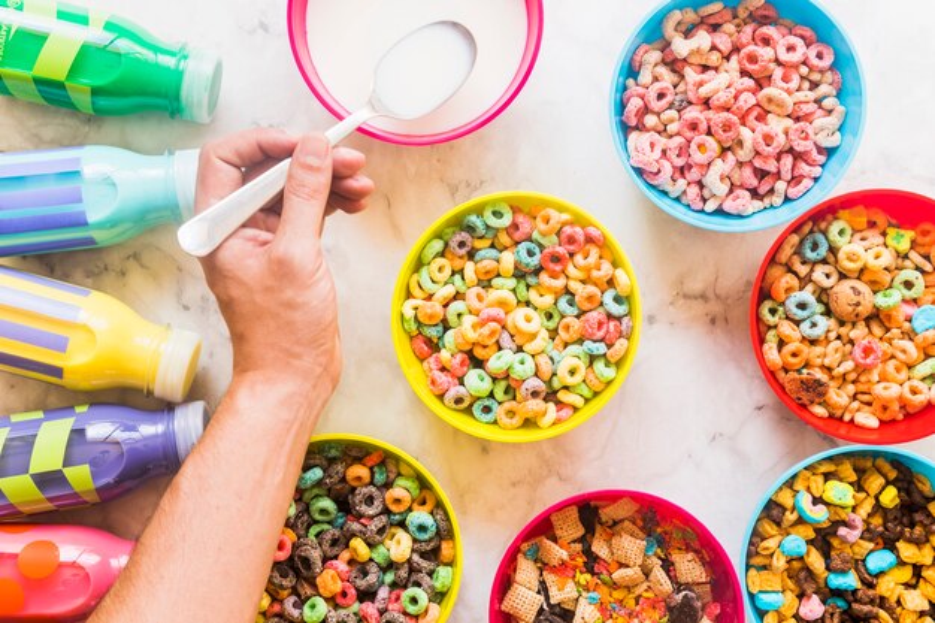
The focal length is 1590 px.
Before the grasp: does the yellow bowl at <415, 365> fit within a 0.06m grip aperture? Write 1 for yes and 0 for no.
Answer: 0
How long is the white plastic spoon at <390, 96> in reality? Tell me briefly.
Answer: It measures roughly 0.183m.
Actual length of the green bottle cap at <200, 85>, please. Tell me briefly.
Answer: I'd put the green bottle cap at <200, 85> at 0.037m.
